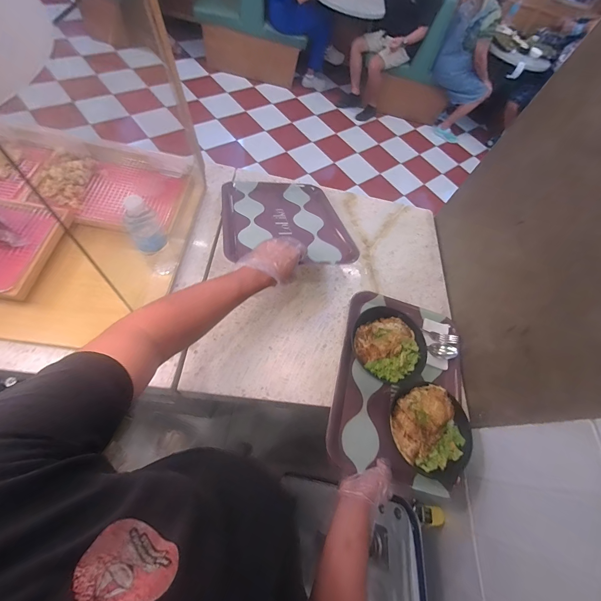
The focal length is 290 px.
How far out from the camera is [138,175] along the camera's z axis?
2.507 ft

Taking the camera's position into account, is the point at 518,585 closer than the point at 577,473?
No

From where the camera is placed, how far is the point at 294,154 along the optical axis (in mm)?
2564

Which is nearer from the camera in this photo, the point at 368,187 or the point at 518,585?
the point at 518,585

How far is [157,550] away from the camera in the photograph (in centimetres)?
20.8

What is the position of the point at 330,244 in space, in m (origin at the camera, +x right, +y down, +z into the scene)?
(0.076, -0.143, 0.726)

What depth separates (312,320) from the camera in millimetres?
733

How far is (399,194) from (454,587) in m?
2.507

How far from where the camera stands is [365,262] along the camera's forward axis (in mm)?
848

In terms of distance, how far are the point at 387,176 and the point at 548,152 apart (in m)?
2.214

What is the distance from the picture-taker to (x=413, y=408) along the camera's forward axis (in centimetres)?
61.4

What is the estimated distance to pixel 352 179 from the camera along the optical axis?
254.8 centimetres

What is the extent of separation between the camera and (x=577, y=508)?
45.1 cm

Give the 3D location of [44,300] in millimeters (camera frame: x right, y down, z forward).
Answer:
(-545, 0, 609)

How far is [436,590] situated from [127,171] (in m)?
1.286

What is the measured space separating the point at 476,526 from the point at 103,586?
0.738m

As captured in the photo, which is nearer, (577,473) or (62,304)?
(577,473)

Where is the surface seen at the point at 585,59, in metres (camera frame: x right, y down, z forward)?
(0.551, -0.466, 0.552)

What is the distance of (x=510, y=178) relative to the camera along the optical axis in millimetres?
700

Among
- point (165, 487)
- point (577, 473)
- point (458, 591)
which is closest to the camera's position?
point (165, 487)

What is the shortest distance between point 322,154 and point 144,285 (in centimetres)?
241.4

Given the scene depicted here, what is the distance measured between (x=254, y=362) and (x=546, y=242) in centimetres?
65.9

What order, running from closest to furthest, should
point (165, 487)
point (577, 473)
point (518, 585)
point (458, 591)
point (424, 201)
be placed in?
1. point (165, 487)
2. point (577, 473)
3. point (518, 585)
4. point (458, 591)
5. point (424, 201)
